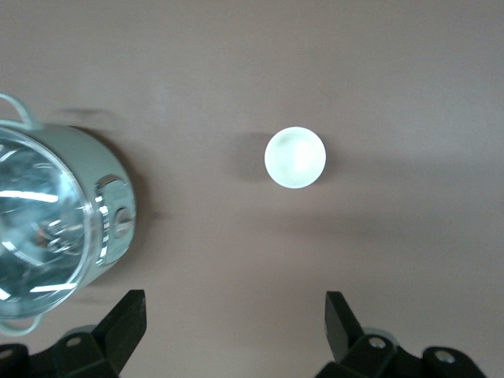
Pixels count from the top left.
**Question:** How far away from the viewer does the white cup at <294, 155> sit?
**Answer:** 41.3 cm

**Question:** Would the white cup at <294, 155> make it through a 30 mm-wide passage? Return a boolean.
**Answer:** false

